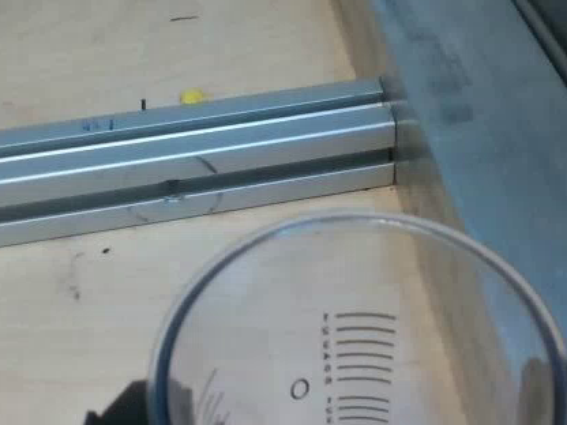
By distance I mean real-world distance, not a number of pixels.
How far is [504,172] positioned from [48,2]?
0.280 meters

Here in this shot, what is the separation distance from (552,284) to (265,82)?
0.192 meters

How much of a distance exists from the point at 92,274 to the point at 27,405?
54 mm

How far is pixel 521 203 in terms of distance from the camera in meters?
0.228

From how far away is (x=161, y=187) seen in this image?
29.7 centimetres

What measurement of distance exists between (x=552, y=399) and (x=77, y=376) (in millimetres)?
188

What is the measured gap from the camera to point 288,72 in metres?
0.370

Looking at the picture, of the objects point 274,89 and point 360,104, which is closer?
point 360,104

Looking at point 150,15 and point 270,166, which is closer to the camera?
point 270,166

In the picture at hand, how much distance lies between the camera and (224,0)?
0.419 m

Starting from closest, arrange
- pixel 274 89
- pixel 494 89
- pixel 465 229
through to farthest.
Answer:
pixel 465 229
pixel 494 89
pixel 274 89

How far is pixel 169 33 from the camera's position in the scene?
1.314 feet

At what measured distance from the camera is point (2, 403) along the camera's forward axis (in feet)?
0.831

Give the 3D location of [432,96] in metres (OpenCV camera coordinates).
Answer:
(0.048, -0.037, 0.267)

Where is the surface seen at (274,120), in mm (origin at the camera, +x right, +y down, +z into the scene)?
(-3, -33, 299)

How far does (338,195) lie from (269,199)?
0.026 meters

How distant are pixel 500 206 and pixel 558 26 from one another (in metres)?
0.092

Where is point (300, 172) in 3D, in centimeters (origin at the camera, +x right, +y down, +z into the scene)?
(0.6, -1.5, 30.3)

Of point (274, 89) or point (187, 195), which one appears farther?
point (274, 89)

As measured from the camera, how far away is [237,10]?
1.353 ft

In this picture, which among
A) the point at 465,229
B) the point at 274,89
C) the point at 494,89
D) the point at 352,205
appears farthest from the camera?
the point at 274,89

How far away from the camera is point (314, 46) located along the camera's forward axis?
0.384 m

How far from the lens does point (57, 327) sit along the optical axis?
0.274 meters
